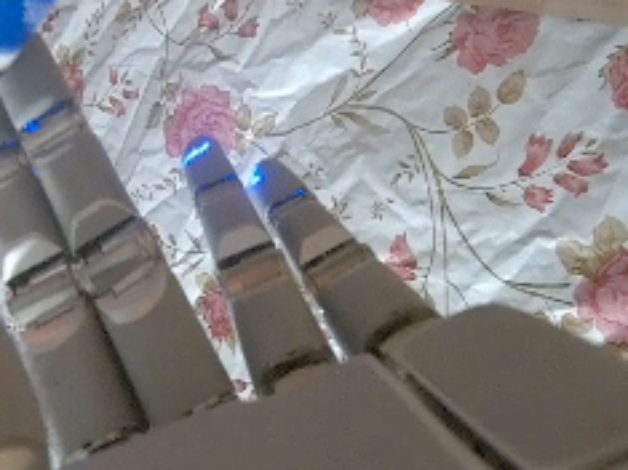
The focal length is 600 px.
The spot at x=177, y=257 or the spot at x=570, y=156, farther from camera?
the spot at x=177, y=257

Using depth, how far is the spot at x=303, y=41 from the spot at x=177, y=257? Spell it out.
twenty-three centimetres

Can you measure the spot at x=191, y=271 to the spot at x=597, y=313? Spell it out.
thirty-five centimetres

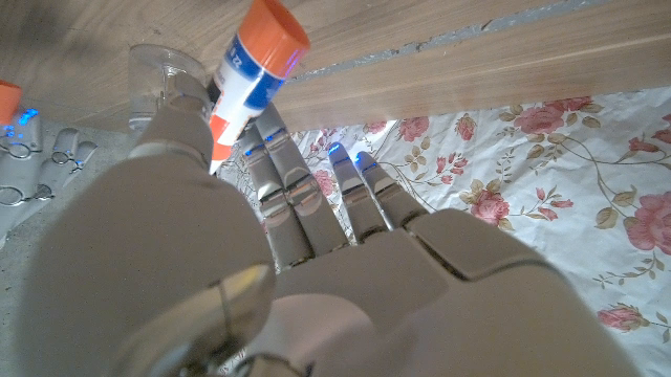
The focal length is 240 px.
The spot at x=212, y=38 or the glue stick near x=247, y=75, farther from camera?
the spot at x=212, y=38

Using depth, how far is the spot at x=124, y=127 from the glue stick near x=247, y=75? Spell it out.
seventy-nine centimetres

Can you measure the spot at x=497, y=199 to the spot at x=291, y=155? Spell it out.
forty-two centimetres

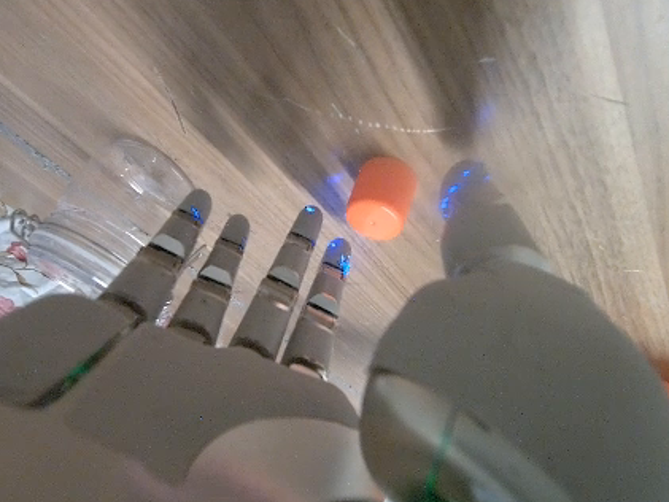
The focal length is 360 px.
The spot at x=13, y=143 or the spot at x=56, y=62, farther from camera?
the spot at x=13, y=143

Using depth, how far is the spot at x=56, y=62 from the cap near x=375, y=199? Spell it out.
nineteen centimetres

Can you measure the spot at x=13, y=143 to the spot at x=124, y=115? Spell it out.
eighteen centimetres

